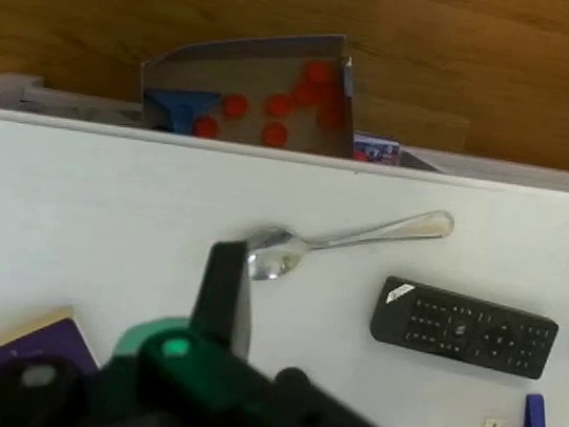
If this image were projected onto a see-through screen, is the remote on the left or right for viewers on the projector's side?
right
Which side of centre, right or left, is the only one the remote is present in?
right
